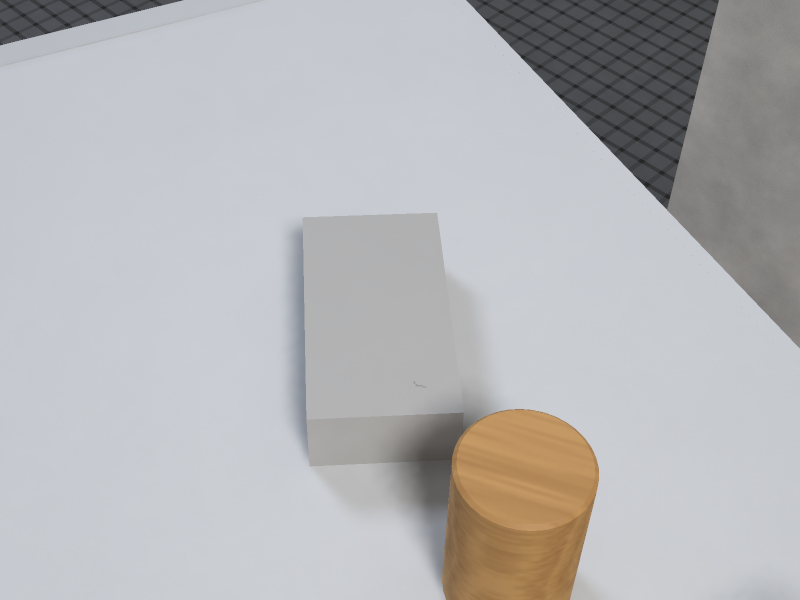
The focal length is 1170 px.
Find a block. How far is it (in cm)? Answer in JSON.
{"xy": [378, 341], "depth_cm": 23.8}
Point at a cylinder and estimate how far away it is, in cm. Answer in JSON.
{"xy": [518, 508], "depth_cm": 18.5}
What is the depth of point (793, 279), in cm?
86.3
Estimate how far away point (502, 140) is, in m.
0.31
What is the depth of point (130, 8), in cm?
242.3
